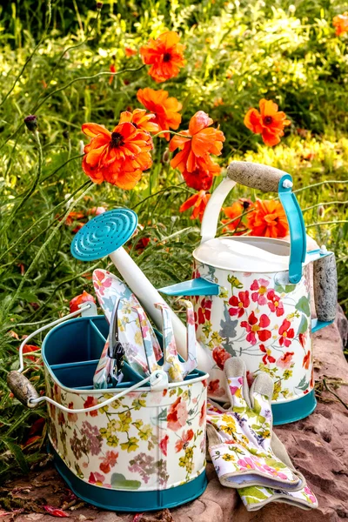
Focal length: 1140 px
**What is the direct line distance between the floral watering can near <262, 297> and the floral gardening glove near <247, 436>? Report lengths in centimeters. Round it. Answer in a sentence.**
The distance separating the floral watering can near <262, 297> and the floral gardening glove near <247, 436> is roughly 19 centimeters.

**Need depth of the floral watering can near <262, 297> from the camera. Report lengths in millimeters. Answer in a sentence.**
The floral watering can near <262, 297> has a depth from the camera of 1545 millimeters.

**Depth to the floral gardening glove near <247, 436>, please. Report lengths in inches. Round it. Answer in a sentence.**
Seen from the camera, the floral gardening glove near <247, 436> lies at a depth of 59 inches.

